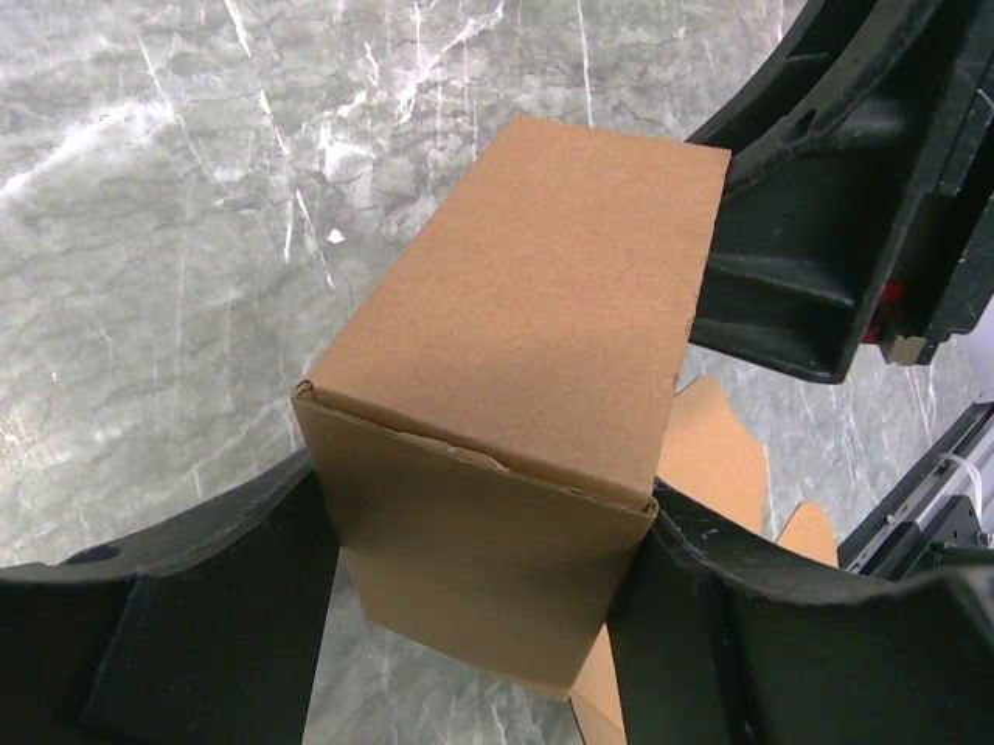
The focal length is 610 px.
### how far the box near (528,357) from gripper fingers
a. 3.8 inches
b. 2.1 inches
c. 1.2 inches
b

